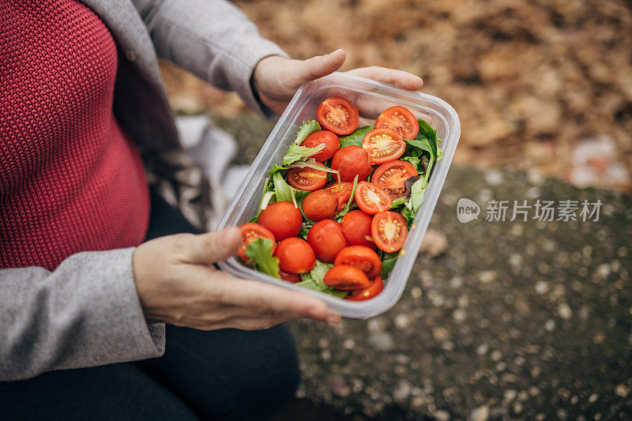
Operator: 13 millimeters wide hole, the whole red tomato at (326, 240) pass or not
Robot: no
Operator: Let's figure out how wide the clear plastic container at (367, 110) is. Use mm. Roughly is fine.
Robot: 148 millimeters
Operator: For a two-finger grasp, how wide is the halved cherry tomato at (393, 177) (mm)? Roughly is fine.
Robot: 29 millimeters
